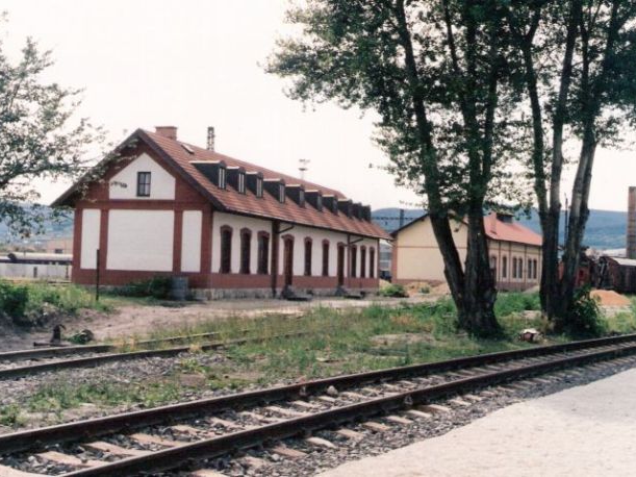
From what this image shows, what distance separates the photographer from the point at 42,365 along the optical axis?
446 inches

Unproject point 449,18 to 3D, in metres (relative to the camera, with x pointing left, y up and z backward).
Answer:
(-3.10, 5.21, -18.54)

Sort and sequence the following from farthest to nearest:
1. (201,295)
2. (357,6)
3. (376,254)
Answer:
1. (376,254)
2. (201,295)
3. (357,6)

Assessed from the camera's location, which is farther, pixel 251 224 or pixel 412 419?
pixel 251 224

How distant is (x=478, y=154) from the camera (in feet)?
58.0

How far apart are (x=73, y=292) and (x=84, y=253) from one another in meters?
11.1

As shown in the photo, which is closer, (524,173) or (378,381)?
(378,381)

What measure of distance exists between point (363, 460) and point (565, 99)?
52.1 ft

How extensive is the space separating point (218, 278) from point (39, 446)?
83.9 ft

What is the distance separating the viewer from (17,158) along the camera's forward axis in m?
20.0

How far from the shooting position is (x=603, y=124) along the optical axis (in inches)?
823

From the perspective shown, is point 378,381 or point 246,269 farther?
point 246,269

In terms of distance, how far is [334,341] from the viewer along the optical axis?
1616cm

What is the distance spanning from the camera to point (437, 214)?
18.5 meters

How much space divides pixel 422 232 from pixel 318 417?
2100 inches

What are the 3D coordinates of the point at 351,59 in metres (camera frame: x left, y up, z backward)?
(-0.75, 4.05, -17.74)

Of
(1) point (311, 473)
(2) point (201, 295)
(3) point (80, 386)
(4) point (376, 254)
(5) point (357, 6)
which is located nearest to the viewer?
(1) point (311, 473)

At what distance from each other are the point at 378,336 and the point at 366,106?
5.47m

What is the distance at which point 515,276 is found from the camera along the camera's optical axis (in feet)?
213

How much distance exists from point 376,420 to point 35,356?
703 centimetres

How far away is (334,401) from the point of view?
31.6 ft

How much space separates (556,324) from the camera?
21.6 m

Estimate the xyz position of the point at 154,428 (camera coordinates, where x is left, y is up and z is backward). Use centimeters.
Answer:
(158, -183, -754)
